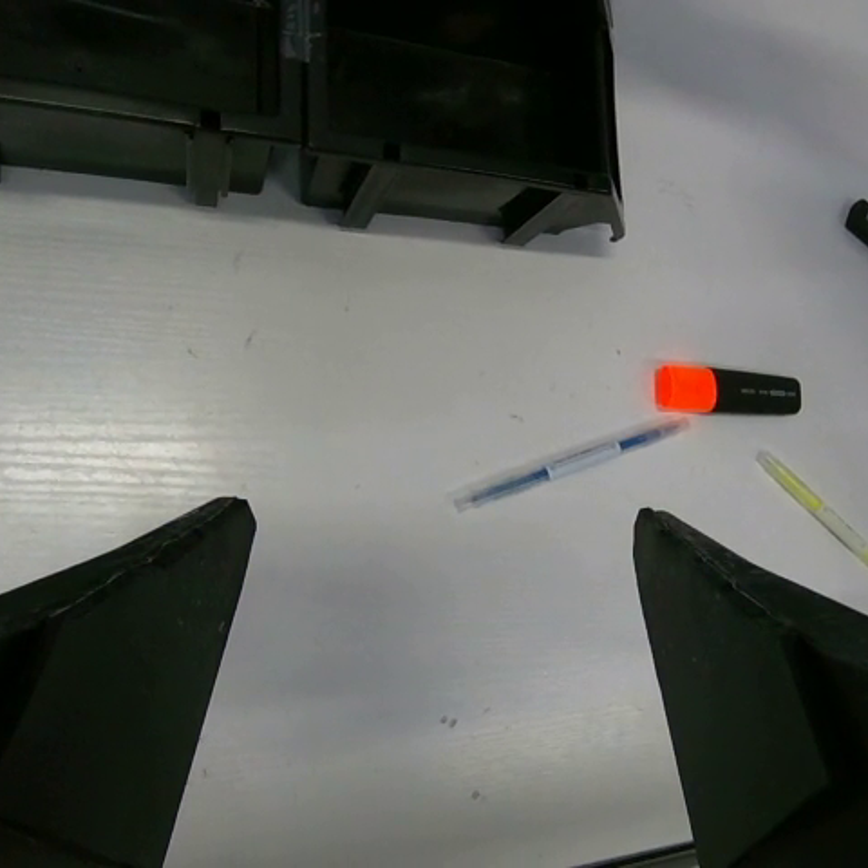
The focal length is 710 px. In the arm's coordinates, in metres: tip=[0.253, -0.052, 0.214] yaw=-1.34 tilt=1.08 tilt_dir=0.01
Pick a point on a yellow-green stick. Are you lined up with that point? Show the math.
Yellow-green stick: pixel (830, 521)
Going straight down, the gripper lands at: (293, 536)
Error right in the picture: about 0.343 m
Error up in the picture: about 0.014 m
Picture right, in the arm's axes = (cos(yaw), sin(yaw)) = (cos(-1.34), sin(-1.34)) = (0.229, -0.973)
Picture up, in the arm's axes = (-sin(yaw), cos(yaw)) = (0.973, 0.229)
Move = error right * picture right + error up * picture up = 0.343 * (0.229, -0.973) + 0.014 * (0.973, 0.229) = (0.092, -0.331) m
Goal = tip + move = (0.253, -0.052) + (0.092, -0.331) = (0.345, -0.383) m
Distance to move = sqrt(0.092^2 + (-0.331)^2) = 0.344 m
Lined up (within 0.02 m)? 0.344 >= 0.02, so no
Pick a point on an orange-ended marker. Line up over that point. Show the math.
Orange-ended marker: pixel (726, 389)
Going straight down, the gripper lands at: (293, 536)
Error right in the picture: about 0.245 m
Error up in the picture: about 0.089 m
Picture right, in the arm's axes = (cos(yaw), sin(yaw)) = (cos(-1.34), sin(-1.34)) = (0.229, -0.973)
Picture up, in the arm's axes = (-sin(yaw), cos(yaw)) = (0.973, 0.229)
Move = error right * picture right + error up * picture up = 0.245 * (0.229, -0.973) + 0.089 * (0.973, 0.229) = (0.143, -0.218) m
Goal = tip + move = (0.253, -0.052) + (0.143, -0.218) = (0.396, -0.270) m
Distance to move = sqrt(0.143^2 + (-0.218)^2) = 0.261 m
Already lined up (within 0.02 m)? 0.261 >= 0.02, so no
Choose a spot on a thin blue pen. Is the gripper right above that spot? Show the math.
Thin blue pen: pixel (570, 463)
Going straight down, the gripper lands at: (293, 536)
Error right in the picture: about 0.149 m
Error up in the picture: about 0.042 m
Picture right, in the arm's axes = (cos(yaw), sin(yaw)) = (cos(-1.34), sin(-1.34)) = (0.229, -0.973)
Picture up, in the arm's axes = (-sin(yaw), cos(yaw)) = (0.973, 0.229)
Move = error right * picture right + error up * picture up = 0.149 * (0.229, -0.973) + 0.042 * (0.973, 0.229) = (0.075, -0.135) m
Goal = tip + move = (0.253, -0.052) + (0.075, -0.135) = (0.328, -0.187) m
Distance to move = sqrt(0.075^2 + (-0.135)^2) = 0.154 m
Lined up (within 0.02 m)? 0.154 >= 0.02, so no
